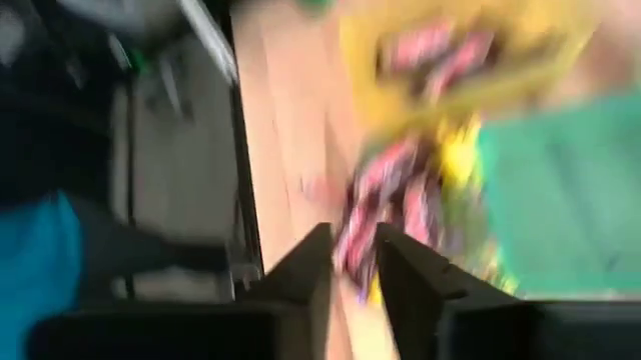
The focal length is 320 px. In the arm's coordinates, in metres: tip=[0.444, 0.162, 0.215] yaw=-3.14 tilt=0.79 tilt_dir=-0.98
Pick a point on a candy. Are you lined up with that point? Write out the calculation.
Candy: pixel (416, 212)
Going straight down, the gripper lands at: (455, 256)
Offset right in the picture: about -0.023 m
Offset up in the picture: about 0.035 m
Picture right, in the arm's axes = (cos(yaw), sin(yaw)) = (cos(-3.14), sin(-3.14)) = (-1.000, -0.002)
Picture up, in the arm's axes = (-sin(yaw), cos(yaw)) = (0.002, -1.000)
Move = offset right * picture right + offset up * picture up = -0.023 * (-1.000, -0.002) + 0.035 * (0.002, -1.000) = (0.023, -0.035) m
Target = tip + move = (0.444, 0.162) + (0.023, -0.035) = (0.467, 0.127) m
Distance to move = sqrt(0.023^2 + (-0.035)^2) = 0.042 m
Lined up (within 0.02 m)? 0.042 >= 0.02, so no
